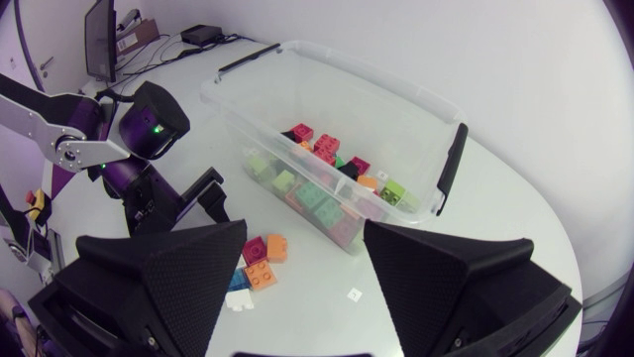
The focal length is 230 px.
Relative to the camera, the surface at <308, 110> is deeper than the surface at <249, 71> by 10.4 cm.
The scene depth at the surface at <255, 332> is 22.3 cm.
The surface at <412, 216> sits 13.8 cm from the camera.
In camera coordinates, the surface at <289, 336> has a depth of 22.3 cm.
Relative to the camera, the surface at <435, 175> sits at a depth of 17.7 cm.
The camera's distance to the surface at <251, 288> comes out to 26.1 cm.
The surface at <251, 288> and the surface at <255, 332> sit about 6.3 cm from each other.
